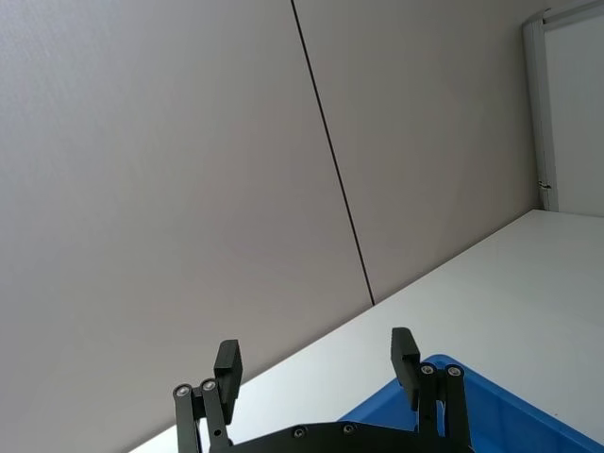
How far is pixel (293,156) from me, looking through this camera?
=> approximately 20.3 in
What is the distance between the camera and pixel (112,202)?
=> approximately 16.6 in
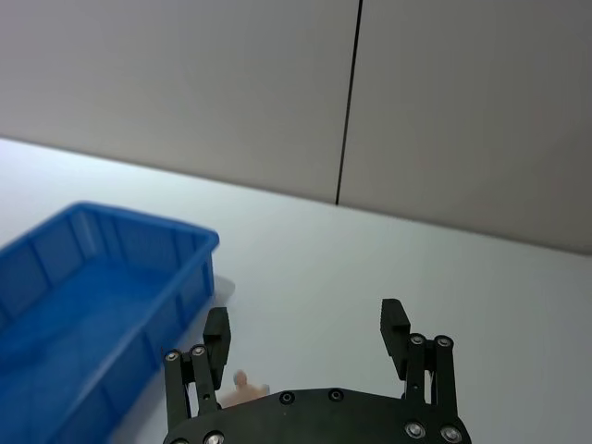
How far is pixel (402,332) from me, looking through this camera?
=> approximately 6.1 in
What is the distance between the camera and pixel (285,273)?
=> approximately 16.8 in
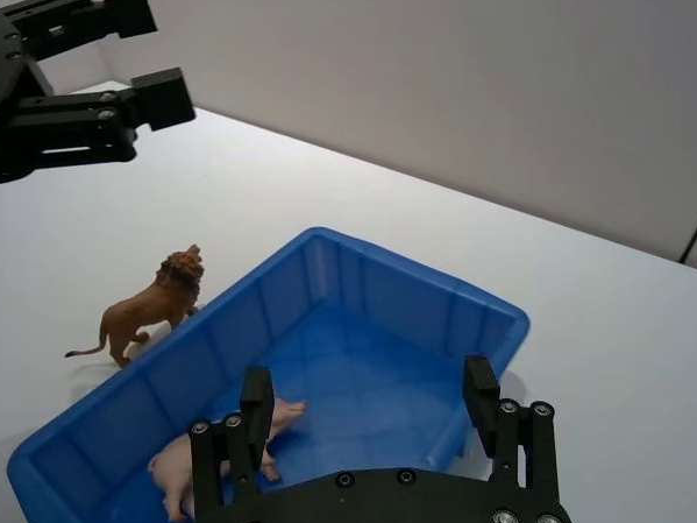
How far is pixel (334,203) from me, looking through this camera?
=> approximately 20.5 in
What is the distance between the camera and pixel (453,393)?
=> approximately 12.7 in
